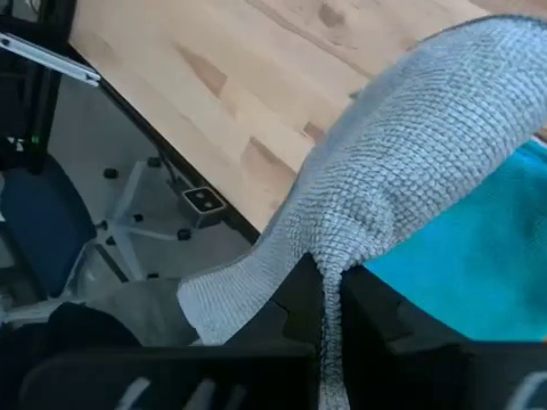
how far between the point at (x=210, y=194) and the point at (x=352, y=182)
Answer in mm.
It's about 398 millimetres.

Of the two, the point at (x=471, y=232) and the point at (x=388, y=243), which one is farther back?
I think the point at (x=471, y=232).

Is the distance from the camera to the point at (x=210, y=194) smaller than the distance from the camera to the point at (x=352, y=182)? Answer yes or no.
no

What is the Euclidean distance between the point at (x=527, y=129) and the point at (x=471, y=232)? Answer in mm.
214 millimetres or so.

